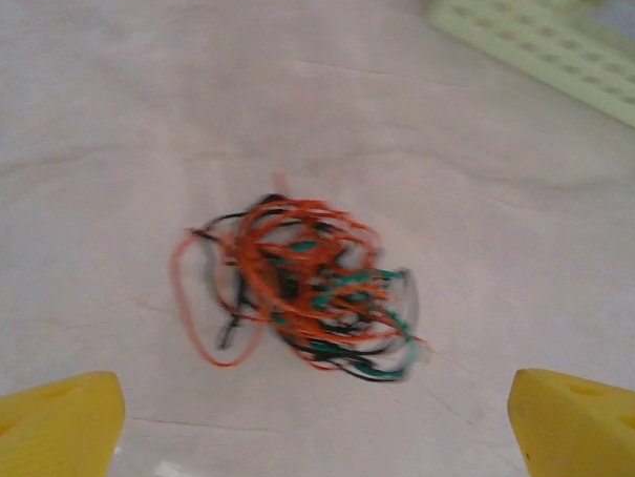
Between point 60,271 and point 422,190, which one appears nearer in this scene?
point 60,271

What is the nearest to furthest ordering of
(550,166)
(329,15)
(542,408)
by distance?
(542,408) < (329,15) < (550,166)

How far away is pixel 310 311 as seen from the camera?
0.617ft

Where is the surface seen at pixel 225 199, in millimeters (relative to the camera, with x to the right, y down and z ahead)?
(-48, -21, 215)

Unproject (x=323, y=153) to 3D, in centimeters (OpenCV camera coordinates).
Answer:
(0.3, -4.7, 22.8)

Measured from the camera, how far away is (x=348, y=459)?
216 mm

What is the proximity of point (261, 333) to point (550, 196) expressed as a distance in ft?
0.632

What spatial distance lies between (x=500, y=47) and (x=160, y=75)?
0.194 meters

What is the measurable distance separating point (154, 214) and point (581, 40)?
235mm

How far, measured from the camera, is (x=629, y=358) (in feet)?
0.840

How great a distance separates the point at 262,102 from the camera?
22.3 cm

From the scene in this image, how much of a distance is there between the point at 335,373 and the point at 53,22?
232mm

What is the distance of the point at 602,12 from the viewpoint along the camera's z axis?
0.606ft

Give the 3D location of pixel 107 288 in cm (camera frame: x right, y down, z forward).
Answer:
(-10.3, 2.4, 20.0)

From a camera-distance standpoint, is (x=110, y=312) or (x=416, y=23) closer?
(x=110, y=312)

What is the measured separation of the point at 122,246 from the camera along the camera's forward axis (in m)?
0.203

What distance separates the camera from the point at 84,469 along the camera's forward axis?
8.0 cm

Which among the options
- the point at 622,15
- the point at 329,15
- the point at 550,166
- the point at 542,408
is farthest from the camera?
the point at 550,166

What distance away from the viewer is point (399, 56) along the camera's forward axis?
0.242 metres

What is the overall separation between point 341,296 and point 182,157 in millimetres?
109

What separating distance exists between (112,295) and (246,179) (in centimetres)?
8.8

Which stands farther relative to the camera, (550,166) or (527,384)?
(550,166)

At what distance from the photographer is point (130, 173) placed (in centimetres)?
20.7
